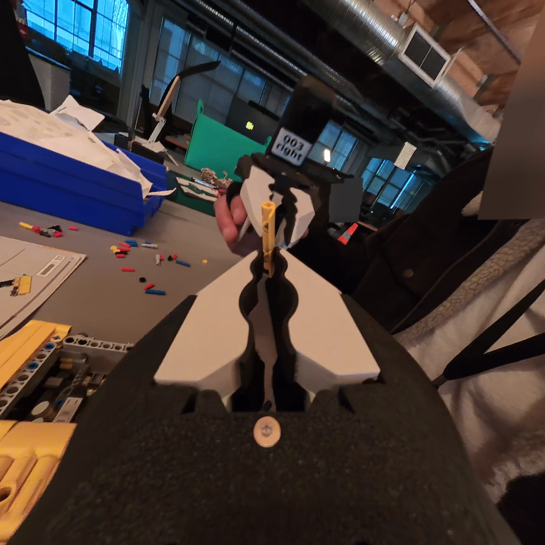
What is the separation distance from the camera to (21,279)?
0.245 meters

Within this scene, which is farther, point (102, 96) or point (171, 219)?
point (102, 96)

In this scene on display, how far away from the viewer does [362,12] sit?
8.493 feet

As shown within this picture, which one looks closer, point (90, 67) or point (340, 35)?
point (340, 35)

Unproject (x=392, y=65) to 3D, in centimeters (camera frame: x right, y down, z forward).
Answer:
(158.7, -273.4, 301.9)

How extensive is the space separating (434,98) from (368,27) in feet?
4.441

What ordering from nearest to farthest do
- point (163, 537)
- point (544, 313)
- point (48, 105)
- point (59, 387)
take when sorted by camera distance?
1. point (163, 537)
2. point (59, 387)
3. point (544, 313)
4. point (48, 105)

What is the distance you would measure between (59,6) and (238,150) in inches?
247.90

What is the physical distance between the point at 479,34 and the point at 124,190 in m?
4.422

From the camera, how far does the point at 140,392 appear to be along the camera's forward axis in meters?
0.061

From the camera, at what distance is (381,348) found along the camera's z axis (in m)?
0.073

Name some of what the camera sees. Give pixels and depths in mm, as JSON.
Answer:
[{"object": "blue bin", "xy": [67, 182], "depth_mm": 338}, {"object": "slim yellow lego beam", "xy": [268, 233], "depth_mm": 126}]

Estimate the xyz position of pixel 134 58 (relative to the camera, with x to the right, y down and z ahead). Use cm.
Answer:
(-298.8, -465.0, 495.8)

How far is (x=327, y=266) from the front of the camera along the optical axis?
392mm

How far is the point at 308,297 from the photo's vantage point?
0.309 ft

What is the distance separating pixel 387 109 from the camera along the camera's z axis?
469.6 cm

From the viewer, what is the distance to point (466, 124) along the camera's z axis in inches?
137.37

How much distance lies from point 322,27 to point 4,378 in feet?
17.869
